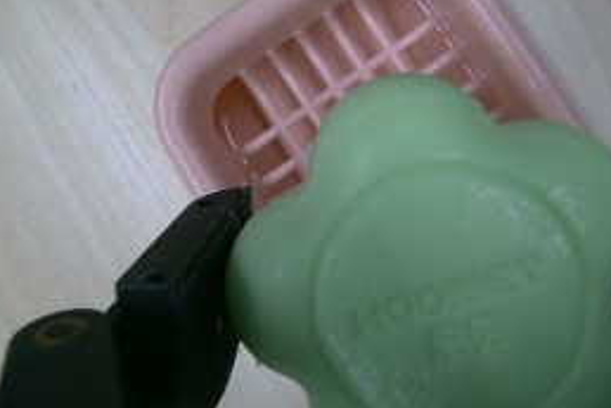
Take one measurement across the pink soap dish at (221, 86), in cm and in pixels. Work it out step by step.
Actual size ≈ 8.5 cm
Edge pixels: (157, 103), (505, 12)
Size in pixels = √((505 - 157)² + (103 - 12)²) = 360 px
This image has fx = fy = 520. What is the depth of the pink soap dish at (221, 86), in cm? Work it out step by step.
Depth = focal length × actual size / size in pixels = 520 × 8.5 / 360 = 12.3 cm
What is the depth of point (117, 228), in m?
0.158
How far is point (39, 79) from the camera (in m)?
0.158
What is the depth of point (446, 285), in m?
0.068
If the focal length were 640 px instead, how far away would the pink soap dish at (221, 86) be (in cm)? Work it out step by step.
Depth = focal length × actual size / size in pixels = 640 × 8.5 / 360 = 15.1 cm
